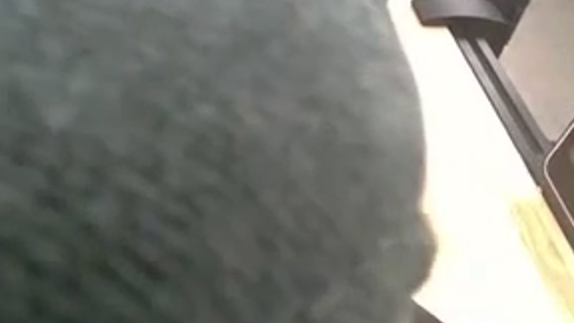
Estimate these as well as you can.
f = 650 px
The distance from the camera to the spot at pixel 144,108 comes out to 52 millimeters.
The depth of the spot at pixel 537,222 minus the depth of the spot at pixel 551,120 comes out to -1472 millimeters.
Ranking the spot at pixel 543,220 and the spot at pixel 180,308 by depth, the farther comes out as the spot at pixel 543,220.
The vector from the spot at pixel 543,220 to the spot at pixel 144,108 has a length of 280 millimeters.
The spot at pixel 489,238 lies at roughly 285 millimeters from the camera.
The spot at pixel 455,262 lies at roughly 273 millimeters from the camera.
